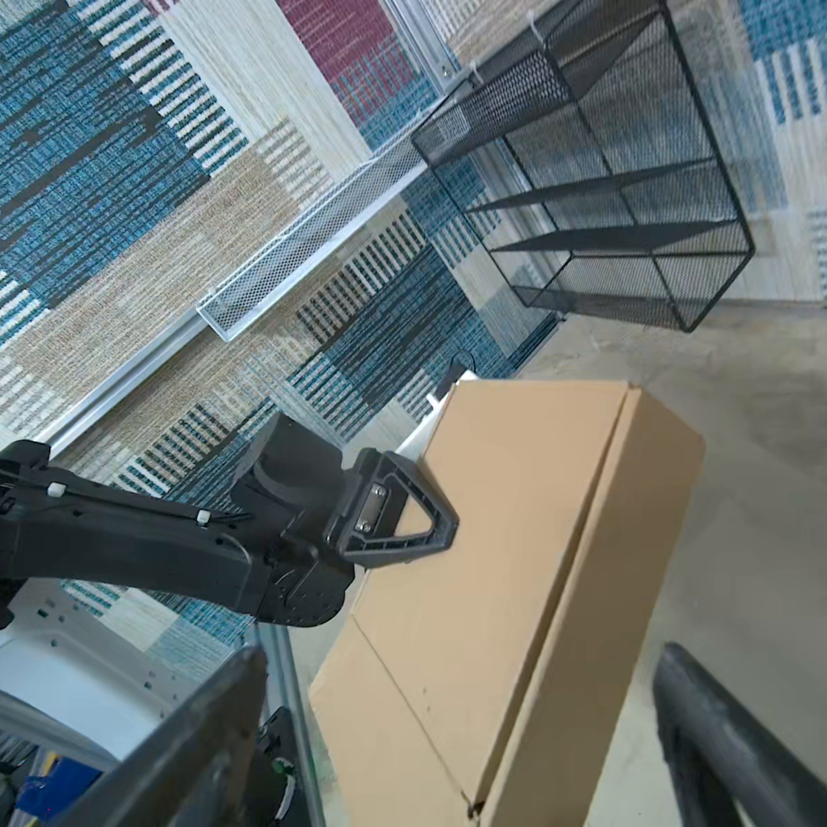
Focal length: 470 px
sideways alignment to the box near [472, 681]:
Right: 0.7cm.
Image vertical correction to aim the gripper at the box:
Down.
fingertip plane to the box:
5.5cm.
